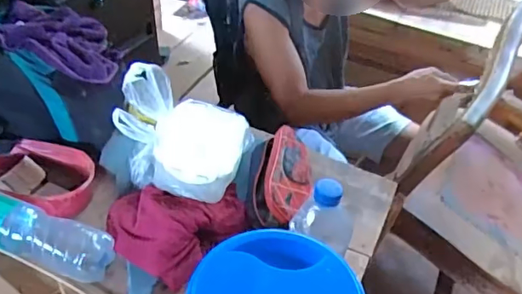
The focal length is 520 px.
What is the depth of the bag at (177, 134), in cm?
82.9
